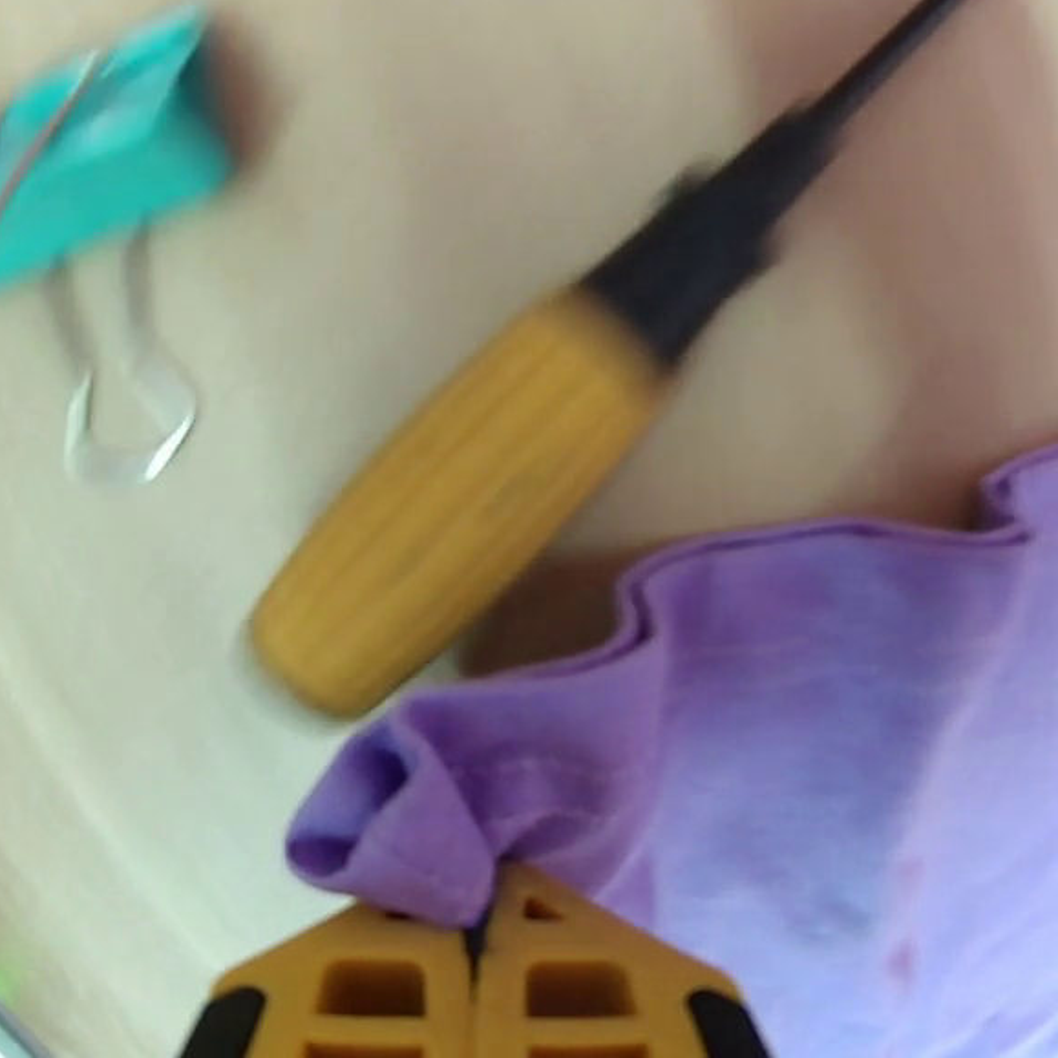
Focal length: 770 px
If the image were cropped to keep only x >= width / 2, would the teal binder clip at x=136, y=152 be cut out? Yes.
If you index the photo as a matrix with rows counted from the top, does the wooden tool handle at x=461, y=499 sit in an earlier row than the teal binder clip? No.
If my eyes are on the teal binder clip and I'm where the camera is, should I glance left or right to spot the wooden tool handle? Right.
